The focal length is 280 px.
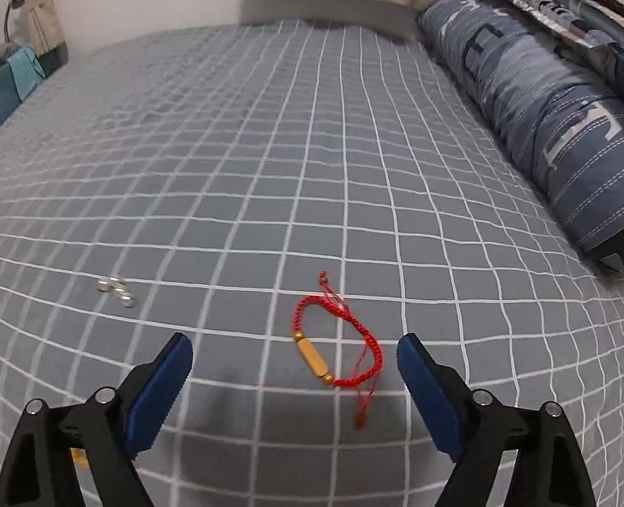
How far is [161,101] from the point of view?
44.0 cm

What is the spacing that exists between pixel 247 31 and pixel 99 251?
815 mm

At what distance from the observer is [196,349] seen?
178 millimetres

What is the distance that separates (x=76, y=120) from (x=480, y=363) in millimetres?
799

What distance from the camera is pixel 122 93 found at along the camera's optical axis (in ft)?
1.586

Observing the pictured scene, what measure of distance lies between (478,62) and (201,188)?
1.950 feet

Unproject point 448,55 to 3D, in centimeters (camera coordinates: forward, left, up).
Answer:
(54.1, -36.0, 51.5)

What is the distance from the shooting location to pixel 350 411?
16.2 cm

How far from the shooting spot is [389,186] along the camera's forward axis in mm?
311

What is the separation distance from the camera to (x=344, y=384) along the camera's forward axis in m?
0.170

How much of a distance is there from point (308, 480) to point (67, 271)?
277 mm

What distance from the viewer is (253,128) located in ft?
1.248

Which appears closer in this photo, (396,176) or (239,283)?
(239,283)

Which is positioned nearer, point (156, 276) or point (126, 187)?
point (156, 276)

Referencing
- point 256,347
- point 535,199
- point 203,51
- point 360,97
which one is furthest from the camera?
point 203,51

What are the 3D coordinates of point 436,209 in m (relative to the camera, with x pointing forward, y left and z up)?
(0.293, -0.139, 0.050)

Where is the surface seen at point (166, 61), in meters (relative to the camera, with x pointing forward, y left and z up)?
(0.576, 0.392, 0.538)

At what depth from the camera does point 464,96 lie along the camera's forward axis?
56.0 cm

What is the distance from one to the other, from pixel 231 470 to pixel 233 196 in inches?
9.64

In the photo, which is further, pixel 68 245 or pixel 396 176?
pixel 396 176

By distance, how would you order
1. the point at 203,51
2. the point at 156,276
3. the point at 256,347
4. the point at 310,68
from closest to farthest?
the point at 256,347 → the point at 156,276 → the point at 310,68 → the point at 203,51

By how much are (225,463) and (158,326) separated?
0.361ft

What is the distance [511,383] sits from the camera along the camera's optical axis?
16.8 centimetres
